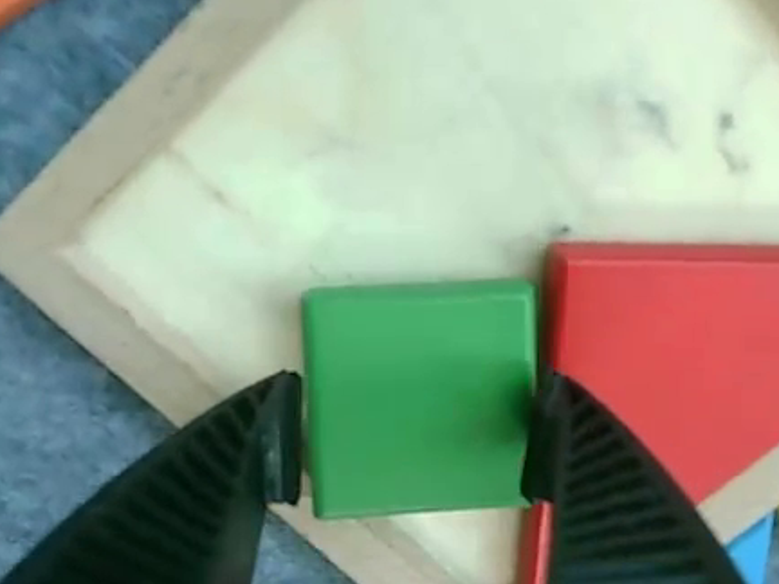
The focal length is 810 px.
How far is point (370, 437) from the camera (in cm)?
12.2
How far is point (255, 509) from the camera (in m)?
0.101
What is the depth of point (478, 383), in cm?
12.0
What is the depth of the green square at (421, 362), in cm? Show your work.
True size ≈ 3.5 cm
Edge pixels: (418, 283), (428, 510)
Size in the image = sqrt((428 - 418)^2 + (510 - 283)^2) = 227 px
Depth = focal length * true size / size in the image = 810 * 3.5 / 227 = 12.5 cm
